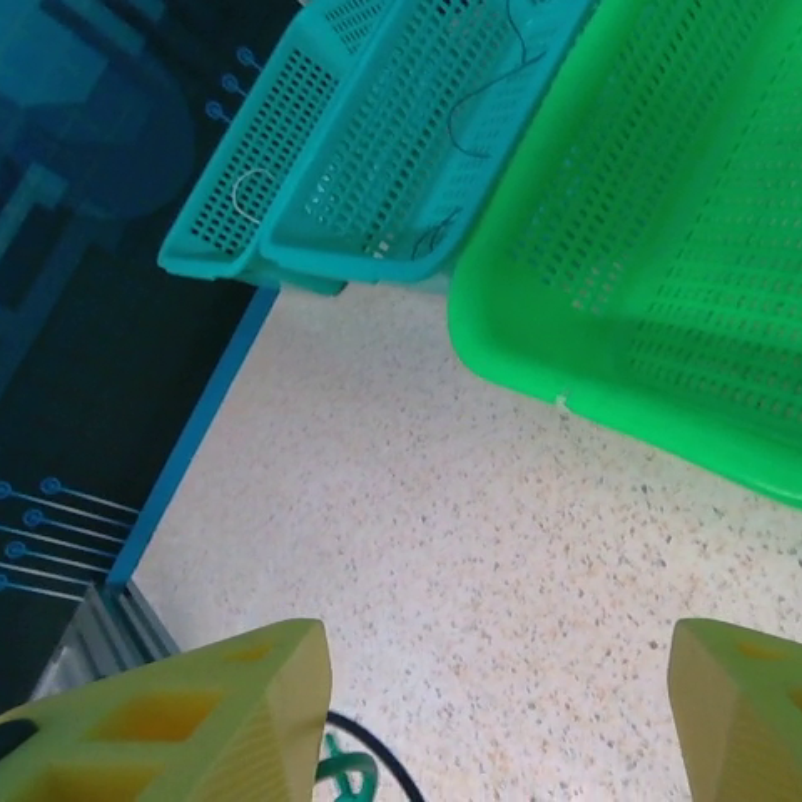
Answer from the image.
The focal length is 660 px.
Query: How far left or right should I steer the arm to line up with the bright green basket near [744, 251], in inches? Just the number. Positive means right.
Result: +5.1
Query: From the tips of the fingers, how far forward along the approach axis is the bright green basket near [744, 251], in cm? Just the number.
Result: 27.1
